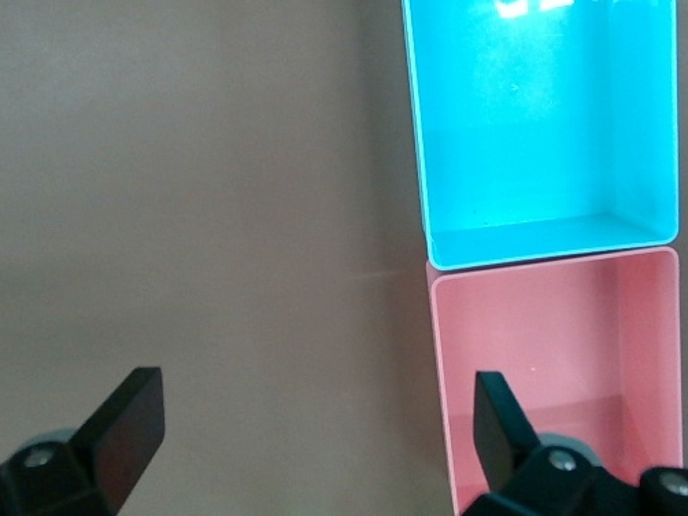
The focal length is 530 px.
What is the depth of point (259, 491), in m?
0.64
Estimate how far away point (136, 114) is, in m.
0.57
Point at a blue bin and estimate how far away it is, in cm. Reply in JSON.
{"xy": [539, 2], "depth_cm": 55.6}
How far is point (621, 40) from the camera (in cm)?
54.2
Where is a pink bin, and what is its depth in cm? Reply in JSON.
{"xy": [581, 332], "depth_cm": 61.4}
